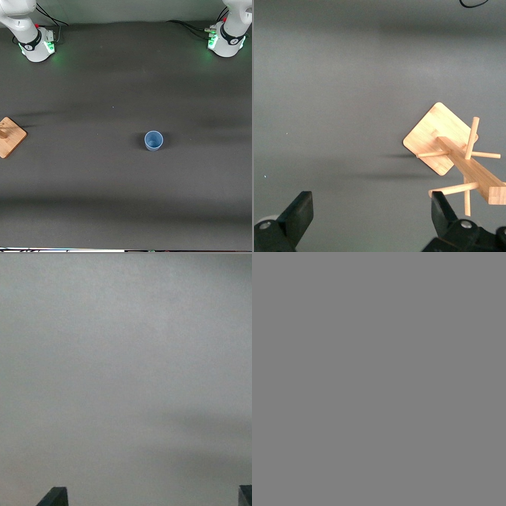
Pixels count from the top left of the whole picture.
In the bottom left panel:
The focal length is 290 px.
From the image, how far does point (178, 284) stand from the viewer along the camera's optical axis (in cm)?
50.4

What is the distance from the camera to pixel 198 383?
520mm

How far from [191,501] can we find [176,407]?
7.59 inches

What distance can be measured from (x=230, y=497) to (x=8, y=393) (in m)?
0.473

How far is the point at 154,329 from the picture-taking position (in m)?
0.523

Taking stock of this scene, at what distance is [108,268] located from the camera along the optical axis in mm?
525

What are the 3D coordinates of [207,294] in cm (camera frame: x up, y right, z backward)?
(14.8, 14.1, -49.6)

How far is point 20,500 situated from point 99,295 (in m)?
0.436

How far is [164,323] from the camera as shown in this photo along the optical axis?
0.518m

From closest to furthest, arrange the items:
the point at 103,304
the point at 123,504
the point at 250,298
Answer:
the point at 250,298 < the point at 103,304 < the point at 123,504

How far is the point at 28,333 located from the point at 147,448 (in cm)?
30.5

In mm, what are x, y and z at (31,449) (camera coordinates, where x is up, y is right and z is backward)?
(-138, -181, -601)

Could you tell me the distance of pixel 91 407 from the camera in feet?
1.856

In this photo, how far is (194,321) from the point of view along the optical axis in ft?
1.663

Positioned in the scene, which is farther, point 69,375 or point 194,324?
point 69,375

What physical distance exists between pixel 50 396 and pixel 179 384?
24.2 cm

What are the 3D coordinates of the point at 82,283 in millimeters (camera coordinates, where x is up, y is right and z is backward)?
(169, -73, -538)

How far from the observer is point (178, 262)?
500 millimetres

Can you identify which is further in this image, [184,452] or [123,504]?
[123,504]

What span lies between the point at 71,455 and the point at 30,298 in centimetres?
30.0

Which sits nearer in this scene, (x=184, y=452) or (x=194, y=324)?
(x=194, y=324)

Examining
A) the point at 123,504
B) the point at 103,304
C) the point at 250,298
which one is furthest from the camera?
the point at 123,504

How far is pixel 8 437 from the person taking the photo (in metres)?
0.607
